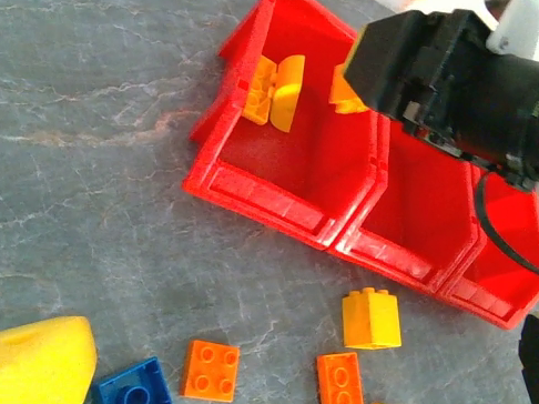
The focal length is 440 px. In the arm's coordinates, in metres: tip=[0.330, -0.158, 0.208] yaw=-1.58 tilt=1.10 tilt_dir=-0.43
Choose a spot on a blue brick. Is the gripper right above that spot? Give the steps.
Blue brick: at (132, 399)
Spot straight below the gripper: (77, 380)
Error right in the picture ≈ 0.026 m
Error up in the picture ≈ -0.009 m
Picture right, in the arm's axes = (cos(yaw), sin(yaw)) = (cos(-1.58), sin(-1.58)) = (-0.009, -1.000)
Picture up, in the arm's axes = (-sin(yaw), cos(yaw)) = (1.000, -0.009)
Move = error right * picture right + error up * picture up = 0.026 * (-0.009, -1.000) + (-0.009) * (1.000, -0.009) = (-0.009, -0.026) m
Goal = tip + move = (0.330, -0.158) + (-0.009, -0.026) = (0.321, -0.184) m
Length of the move = sqrt((-0.009)^2 + (-0.026)^2) = 0.028 m
Lined up (within 0.02 m)? 0.028 >= 0.02, so no
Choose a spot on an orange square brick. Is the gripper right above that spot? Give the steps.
Orange square brick: at (211, 363)
Spot straight below the gripper: (77, 380)
Error right in the picture ≈ 0.072 m
Error up in the picture ≈ 0.012 m
Picture right, in the arm's axes = (cos(yaw), sin(yaw)) = (cos(-1.58), sin(-1.58)) = (-0.009, -1.000)
Picture up, in the arm's axes = (-sin(yaw), cos(yaw)) = (1.000, -0.009)
Move = error right * picture right + error up * picture up = 0.072 * (-0.009, -1.000) + 0.012 * (1.000, -0.009) = (0.011, -0.072) m
Goal = tip + move = (0.330, -0.158) + (0.011, -0.072) = (0.341, -0.230) m
Length of the move = sqrt(0.011^2 + (-0.072)^2) = 0.073 m
Lined up (within 0.02 m)? 0.073 >= 0.02, so no
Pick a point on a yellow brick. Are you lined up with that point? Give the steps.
Yellow brick: at (372, 319)
Spot straight below the gripper: (77, 380)
Error right in the picture ≈ 0.190 m
Error up in the picture ≈ 0.048 m
Picture right, in the arm's axes = (cos(yaw), sin(yaw)) = (cos(-1.58), sin(-1.58)) = (-0.009, -1.000)
Picture up, in the arm's axes = (-sin(yaw), cos(yaw)) = (1.000, -0.009)
Move = error right * picture right + error up * picture up = 0.190 * (-0.009, -1.000) + 0.048 * (1.000, -0.009) = (0.046, -0.190) m
Goal = tip + move = (0.330, -0.158) + (0.046, -0.190) = (0.376, -0.348) m
Length of the move = sqrt(0.046^2 + (-0.190)^2) = 0.195 m
Lined up (within 0.02 m)? 0.195 >= 0.02, so no
